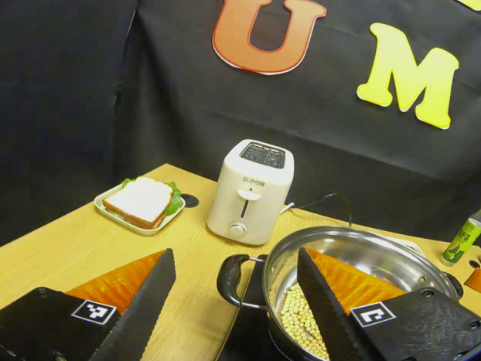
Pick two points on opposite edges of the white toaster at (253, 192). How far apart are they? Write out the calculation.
True size: about 11.2 cm
Edges: (218, 181), (284, 202)
Size in the image = sqrt((284 - 218)^2 + (202 - 181)^2) = 69 px
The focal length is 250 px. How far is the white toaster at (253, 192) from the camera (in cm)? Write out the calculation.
Depth = focal length * true size / size in the image = 250 * 11.2 / 69 = 40.6 cm
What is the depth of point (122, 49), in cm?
61.8
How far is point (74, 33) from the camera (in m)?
0.470
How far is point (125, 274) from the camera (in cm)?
10.3
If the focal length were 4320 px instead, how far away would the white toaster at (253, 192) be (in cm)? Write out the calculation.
Depth = focal length * true size / size in the image = 4320 * 11.2 / 69 = 701.2 cm
